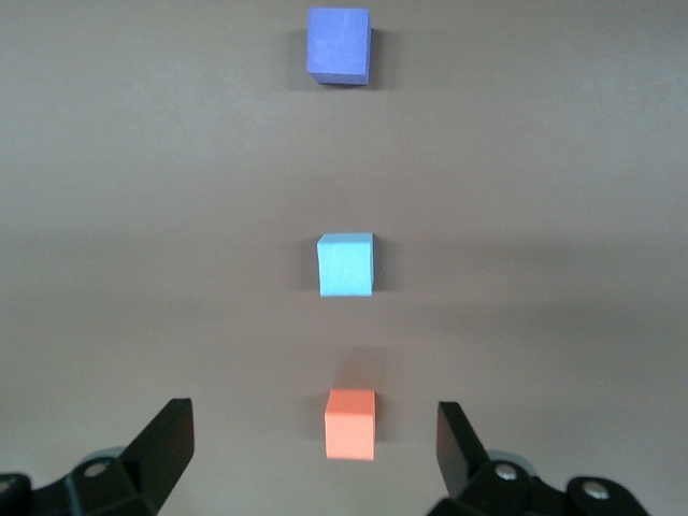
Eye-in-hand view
Question: How far back from the lens is the blue block @ (338, 31)?
Answer: Maybe 16.1 inches.

Question: lateral delta fingertips to the blue block @ (338, 31)
Answer: It's 0.2 inches right.

Question: How far vertically does the blue block @ (338, 31) sit from the gripper's forward line, in the gripper's own frame?
Answer: 10.1 inches up.

